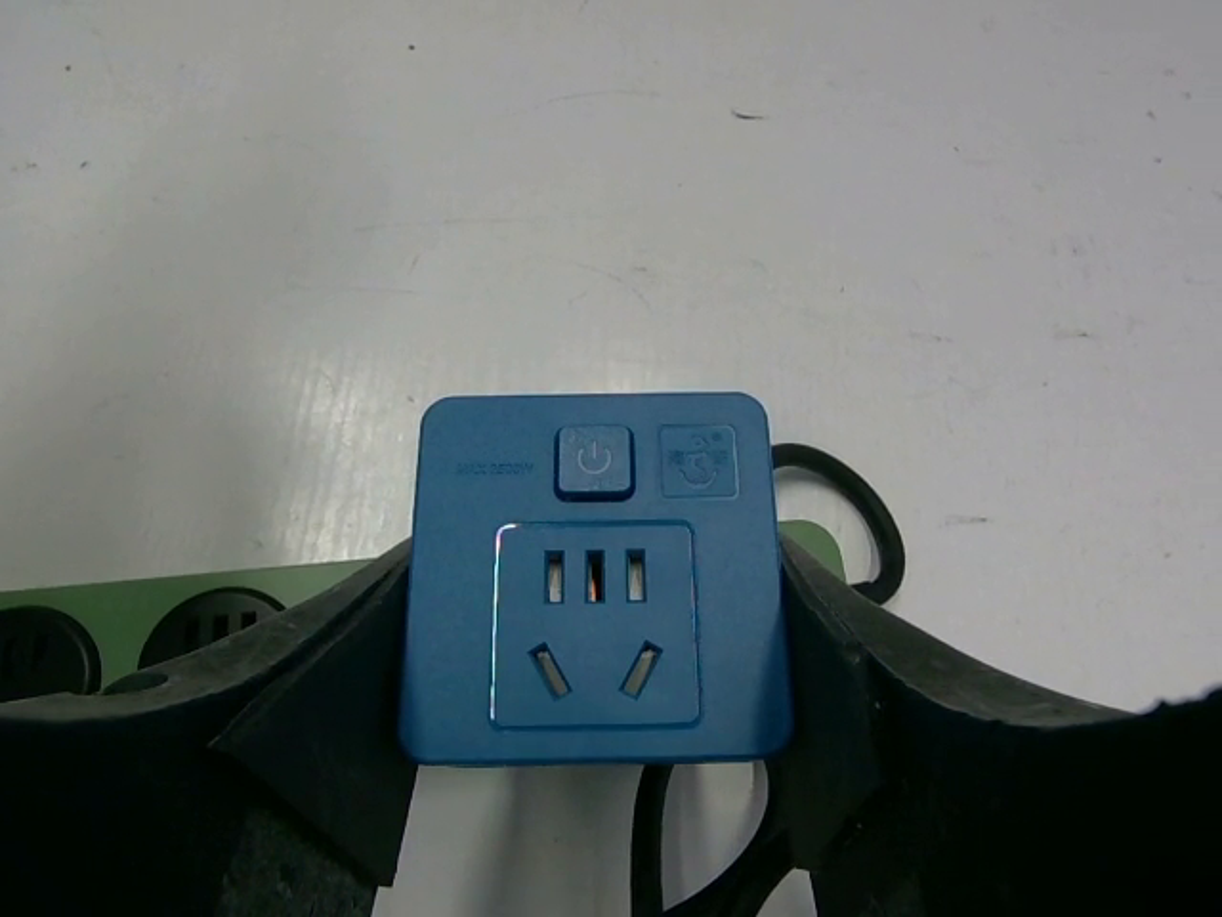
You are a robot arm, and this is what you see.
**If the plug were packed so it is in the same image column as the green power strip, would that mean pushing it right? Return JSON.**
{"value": "no"}

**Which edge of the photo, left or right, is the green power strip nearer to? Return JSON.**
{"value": "left"}

